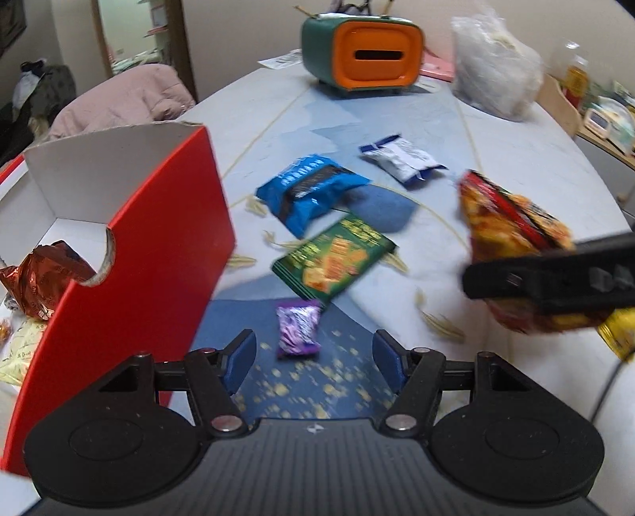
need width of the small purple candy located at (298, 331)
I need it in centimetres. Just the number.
2.3

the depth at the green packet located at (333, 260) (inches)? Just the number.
8.4

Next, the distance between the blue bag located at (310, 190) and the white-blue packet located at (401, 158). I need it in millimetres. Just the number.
124

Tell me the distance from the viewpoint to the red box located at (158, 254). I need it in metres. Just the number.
0.139

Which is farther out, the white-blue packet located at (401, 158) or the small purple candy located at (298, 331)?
white-blue packet

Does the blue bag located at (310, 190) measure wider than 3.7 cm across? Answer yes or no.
Yes

